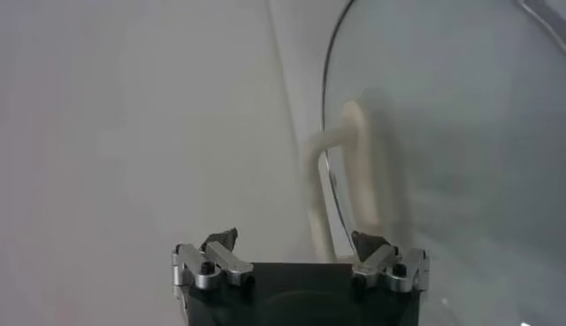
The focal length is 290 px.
I'd like to know the distance between the surface at 187,142 and the surface at 464,192. Use cm.
=> 45.3 centimeters
Let me know the depth of the surface at 286,34. Use cm.
=> 42.4 centimeters
For the surface at 127,245 and the surface at 464,192, which is farther from the camera?
=> The surface at 127,245
Camera-to-surface at 259,22 range, in cm?
=> 50.2 centimeters
